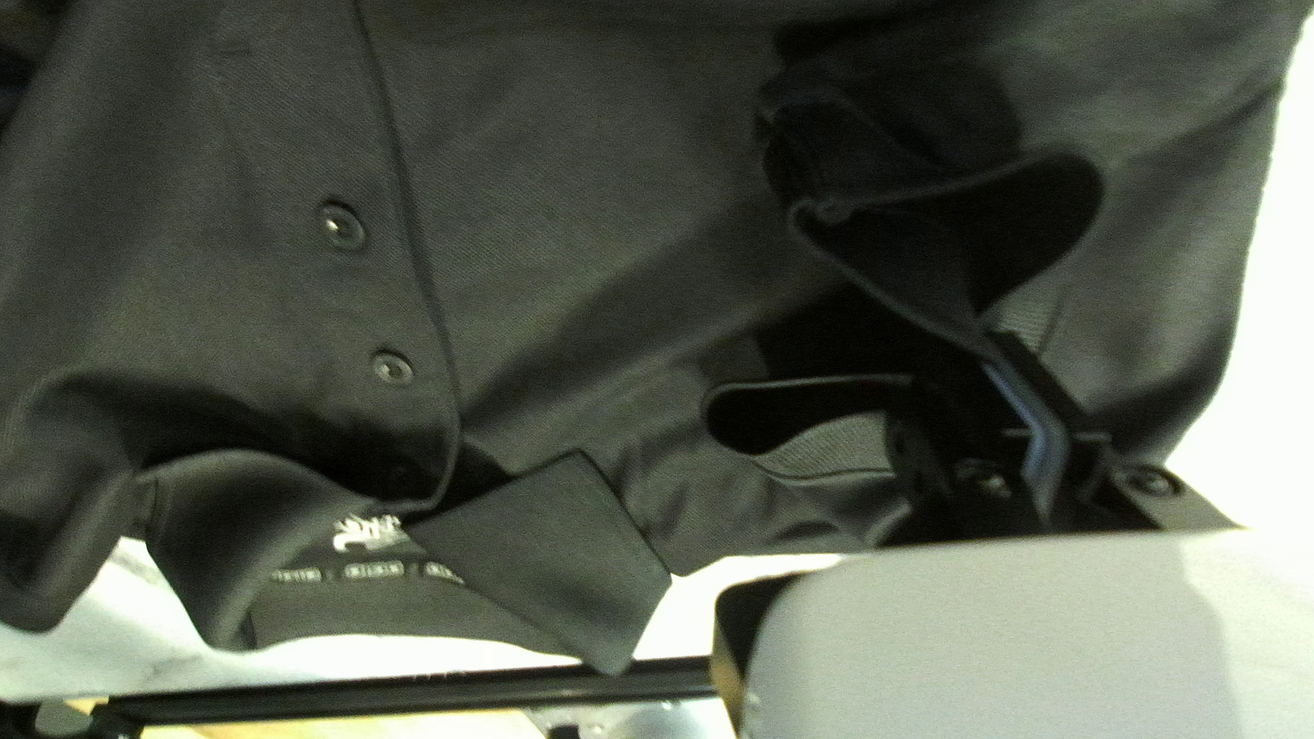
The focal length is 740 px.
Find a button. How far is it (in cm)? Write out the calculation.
Location: (344, 232)
Edges: (330, 203), (353, 249)
Size in the image = sqrt((353 - 330)^2 + (249 - 203)^2) = 51 px
Actual size ≈ 1.2 cm
Distance from the camera = focal length * actual size / size in the image = 740 * 1.2 / 51 = 17.4 cm
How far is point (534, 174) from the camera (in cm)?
16.7
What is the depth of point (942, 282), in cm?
14.9
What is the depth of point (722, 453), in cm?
23.0
